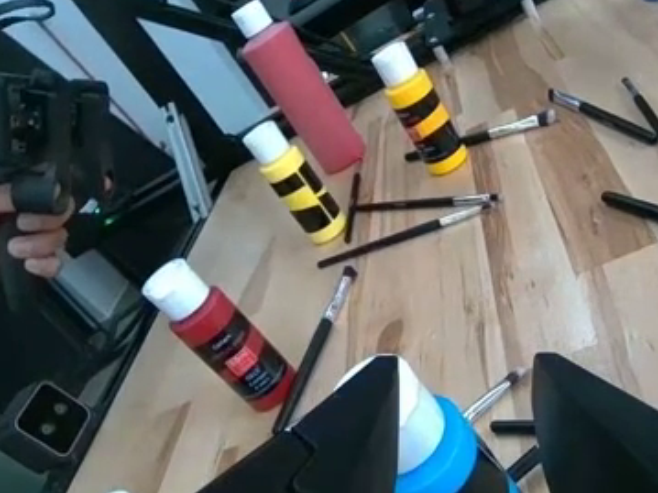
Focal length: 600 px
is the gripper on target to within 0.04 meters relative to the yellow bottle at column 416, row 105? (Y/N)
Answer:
Y
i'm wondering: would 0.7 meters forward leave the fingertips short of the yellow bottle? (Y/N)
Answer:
N
